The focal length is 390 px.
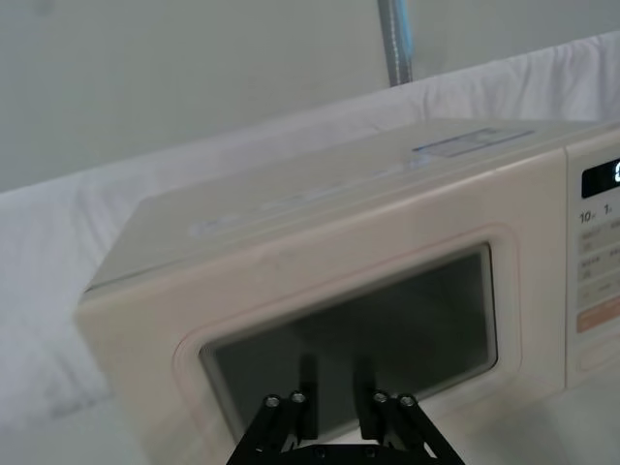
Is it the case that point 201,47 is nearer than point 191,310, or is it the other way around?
point 191,310

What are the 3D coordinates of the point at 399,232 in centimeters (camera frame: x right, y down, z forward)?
(5.8, 0.0, 25.9)

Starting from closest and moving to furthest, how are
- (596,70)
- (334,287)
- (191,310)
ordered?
(191,310) → (334,287) → (596,70)

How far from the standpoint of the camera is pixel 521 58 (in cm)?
66.3

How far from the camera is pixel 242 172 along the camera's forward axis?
50.9 centimetres

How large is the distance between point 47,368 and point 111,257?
0.42 meters

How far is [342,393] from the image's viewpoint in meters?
0.30

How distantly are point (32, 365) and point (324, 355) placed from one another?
0.52 m

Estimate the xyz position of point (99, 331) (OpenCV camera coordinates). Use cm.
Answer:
(-12.2, 5.6, 21.8)

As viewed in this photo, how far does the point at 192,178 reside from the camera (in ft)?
1.80

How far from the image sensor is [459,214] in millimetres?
270

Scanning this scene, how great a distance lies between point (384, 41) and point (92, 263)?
2.377 feet

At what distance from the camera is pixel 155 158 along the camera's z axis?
0.55 meters

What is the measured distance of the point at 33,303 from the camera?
54.0cm

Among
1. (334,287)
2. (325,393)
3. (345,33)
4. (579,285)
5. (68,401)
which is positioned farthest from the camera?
(345,33)

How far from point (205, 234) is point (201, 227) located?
0.02 m

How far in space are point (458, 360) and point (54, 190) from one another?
537mm

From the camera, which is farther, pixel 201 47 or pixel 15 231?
pixel 201 47

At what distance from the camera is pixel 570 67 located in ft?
2.21

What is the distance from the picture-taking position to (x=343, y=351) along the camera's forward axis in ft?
0.93

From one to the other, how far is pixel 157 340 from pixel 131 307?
2.6 centimetres

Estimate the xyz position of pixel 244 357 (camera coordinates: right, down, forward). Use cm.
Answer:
(-4.6, 8.3, 25.6)

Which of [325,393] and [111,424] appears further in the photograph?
[111,424]
